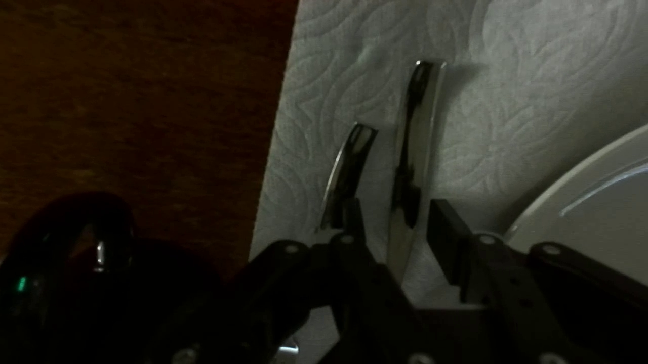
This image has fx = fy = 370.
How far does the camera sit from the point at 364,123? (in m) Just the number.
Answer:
0.152
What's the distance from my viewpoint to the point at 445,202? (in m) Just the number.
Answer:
0.159
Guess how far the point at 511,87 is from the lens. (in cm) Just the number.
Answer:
15.7
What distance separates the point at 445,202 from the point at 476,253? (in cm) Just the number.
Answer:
4.3
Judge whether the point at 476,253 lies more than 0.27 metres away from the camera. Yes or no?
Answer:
no
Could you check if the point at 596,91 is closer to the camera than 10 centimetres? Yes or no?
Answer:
no
